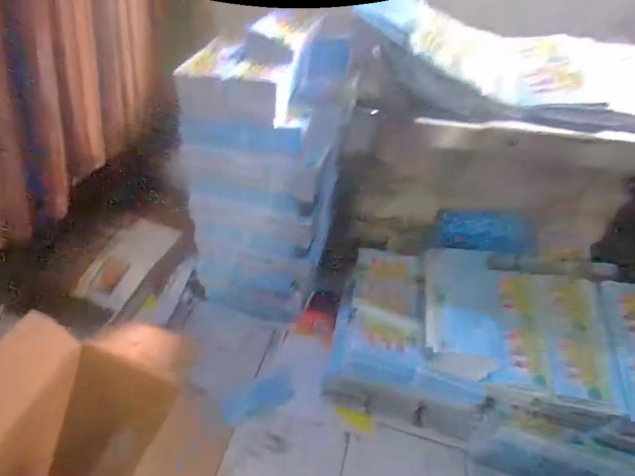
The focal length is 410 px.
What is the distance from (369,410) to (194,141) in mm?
869

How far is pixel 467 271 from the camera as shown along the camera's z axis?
45.08 inches

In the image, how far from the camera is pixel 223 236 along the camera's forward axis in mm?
1186

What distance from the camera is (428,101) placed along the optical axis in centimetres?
59.2

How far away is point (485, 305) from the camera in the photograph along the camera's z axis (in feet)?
3.61

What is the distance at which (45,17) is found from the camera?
2.272 ft

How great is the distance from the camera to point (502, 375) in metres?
1.02

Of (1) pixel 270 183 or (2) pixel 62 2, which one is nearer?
(2) pixel 62 2

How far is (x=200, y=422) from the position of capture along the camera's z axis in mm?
1032

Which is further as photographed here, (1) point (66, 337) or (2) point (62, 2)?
(1) point (66, 337)

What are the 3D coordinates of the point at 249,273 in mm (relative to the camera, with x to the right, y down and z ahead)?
(-214, 111, 1235)

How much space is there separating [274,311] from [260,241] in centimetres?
23.2

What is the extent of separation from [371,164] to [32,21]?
1.00 meters

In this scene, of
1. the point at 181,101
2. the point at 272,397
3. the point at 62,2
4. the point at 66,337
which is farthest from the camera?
the point at 272,397

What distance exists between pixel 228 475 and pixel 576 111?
1040 mm

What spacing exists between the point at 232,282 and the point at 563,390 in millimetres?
874

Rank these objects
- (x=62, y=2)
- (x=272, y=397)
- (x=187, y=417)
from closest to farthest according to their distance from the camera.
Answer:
1. (x=62, y=2)
2. (x=187, y=417)
3. (x=272, y=397)

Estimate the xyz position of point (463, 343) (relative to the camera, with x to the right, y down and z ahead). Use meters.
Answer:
(0.379, 0.277, 1.113)

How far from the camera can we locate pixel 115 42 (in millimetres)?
894

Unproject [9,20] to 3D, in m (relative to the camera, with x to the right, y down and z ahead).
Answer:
(-0.513, -0.362, 0.629)

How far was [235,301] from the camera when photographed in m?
1.27

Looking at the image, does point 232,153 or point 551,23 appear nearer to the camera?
point 232,153

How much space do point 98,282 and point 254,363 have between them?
0.56 m
